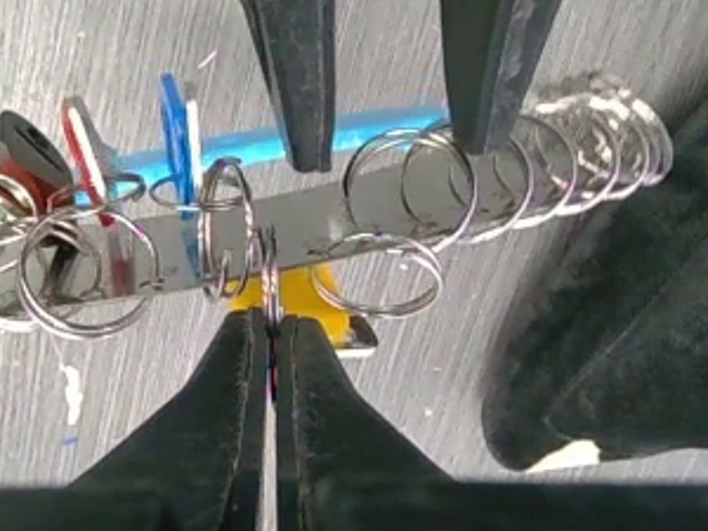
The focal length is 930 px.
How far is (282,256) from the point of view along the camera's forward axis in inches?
6.22

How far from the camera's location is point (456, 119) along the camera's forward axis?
6.02 inches

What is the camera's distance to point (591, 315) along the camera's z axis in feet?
1.38

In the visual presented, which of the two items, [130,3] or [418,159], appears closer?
[418,159]

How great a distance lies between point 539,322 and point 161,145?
0.622ft

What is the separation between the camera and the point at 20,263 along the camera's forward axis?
0.466 feet

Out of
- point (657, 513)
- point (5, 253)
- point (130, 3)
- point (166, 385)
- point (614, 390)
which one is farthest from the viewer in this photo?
point (166, 385)

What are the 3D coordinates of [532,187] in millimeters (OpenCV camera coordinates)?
(30, -13, 160)

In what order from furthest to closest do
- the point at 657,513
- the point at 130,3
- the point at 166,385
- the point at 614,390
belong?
the point at 166,385 → the point at 614,390 → the point at 130,3 → the point at 657,513

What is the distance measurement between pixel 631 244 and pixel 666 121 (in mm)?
75

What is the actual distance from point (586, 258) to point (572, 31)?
0.10 metres

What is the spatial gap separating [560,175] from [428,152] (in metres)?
0.02

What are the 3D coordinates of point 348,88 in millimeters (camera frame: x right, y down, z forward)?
(-3, -76, 397)

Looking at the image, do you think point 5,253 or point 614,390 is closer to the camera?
point 5,253

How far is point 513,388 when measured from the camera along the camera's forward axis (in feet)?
1.47

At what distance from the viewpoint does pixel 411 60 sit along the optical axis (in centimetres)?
39.9

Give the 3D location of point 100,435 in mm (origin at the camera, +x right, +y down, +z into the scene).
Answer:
(-123, 82, 443)

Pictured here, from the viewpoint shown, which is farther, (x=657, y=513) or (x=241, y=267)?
(x=241, y=267)

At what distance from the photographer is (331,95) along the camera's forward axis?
0.14 metres

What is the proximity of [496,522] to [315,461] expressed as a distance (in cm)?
5.3

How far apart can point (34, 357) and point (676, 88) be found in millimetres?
321

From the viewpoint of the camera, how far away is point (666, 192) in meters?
0.40

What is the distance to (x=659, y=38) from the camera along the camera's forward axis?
42.5cm
